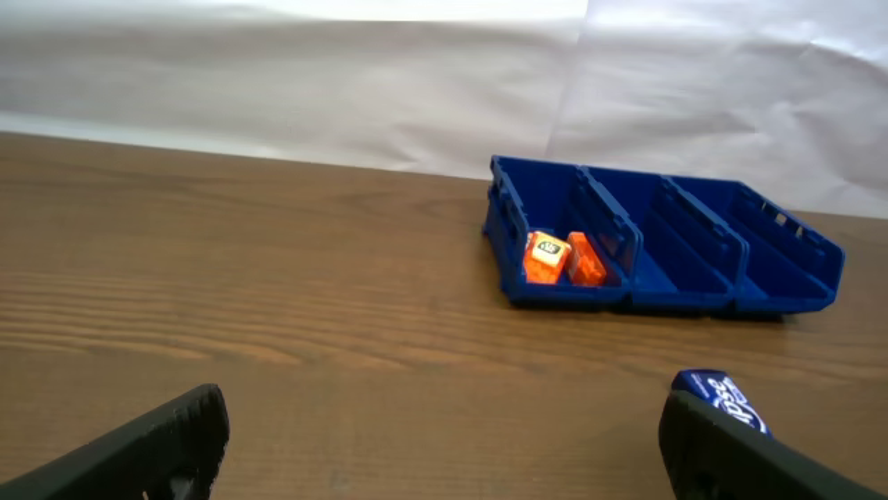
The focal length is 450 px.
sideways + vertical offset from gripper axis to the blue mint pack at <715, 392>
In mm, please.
Shift 181 millimetres right and 148 millimetres down.
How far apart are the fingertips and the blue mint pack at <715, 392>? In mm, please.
It's 289 millimetres.
